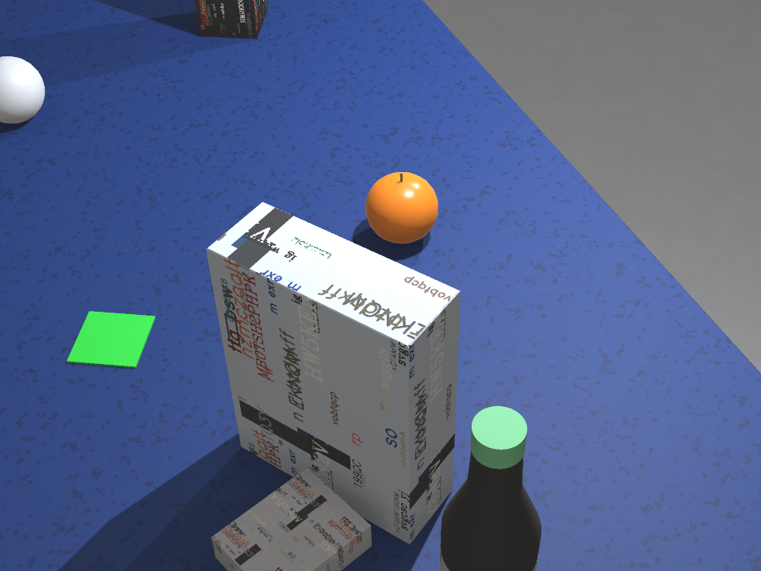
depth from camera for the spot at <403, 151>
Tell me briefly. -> The depth is 115.6 cm.
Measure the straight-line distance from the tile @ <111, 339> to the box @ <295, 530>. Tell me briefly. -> Estimated: 28.2 cm.
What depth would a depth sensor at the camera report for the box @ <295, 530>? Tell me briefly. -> Depth: 78.3 cm.
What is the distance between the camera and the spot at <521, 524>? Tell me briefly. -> The spot at <521, 524> sits about 62.6 cm away.
